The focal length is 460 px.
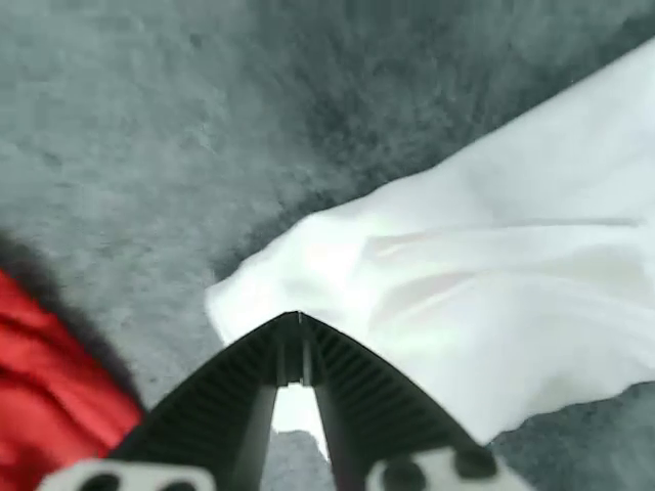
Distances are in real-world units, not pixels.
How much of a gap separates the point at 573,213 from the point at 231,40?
13.7 centimetres

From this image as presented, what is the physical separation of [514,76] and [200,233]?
12.8 cm

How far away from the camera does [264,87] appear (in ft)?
0.53

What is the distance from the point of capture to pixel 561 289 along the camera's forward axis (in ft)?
0.59

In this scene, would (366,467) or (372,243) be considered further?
(372,243)

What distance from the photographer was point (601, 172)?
169 mm

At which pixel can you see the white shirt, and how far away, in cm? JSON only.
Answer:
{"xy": [492, 285], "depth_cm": 17.9}

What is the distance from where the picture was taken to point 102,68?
16.2 centimetres

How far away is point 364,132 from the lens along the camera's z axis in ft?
0.55

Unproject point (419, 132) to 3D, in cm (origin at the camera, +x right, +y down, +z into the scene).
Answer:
(3.3, -4.1, 16.6)

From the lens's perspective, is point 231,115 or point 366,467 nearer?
point 366,467

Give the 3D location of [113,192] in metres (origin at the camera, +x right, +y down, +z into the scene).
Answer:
(-0.081, -0.021, 0.177)

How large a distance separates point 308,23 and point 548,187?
0.10 metres

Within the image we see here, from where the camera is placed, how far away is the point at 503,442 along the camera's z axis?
0.691ft

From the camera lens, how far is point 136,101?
16.6 centimetres

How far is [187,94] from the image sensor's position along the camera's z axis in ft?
0.54

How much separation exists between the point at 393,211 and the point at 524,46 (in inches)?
2.76
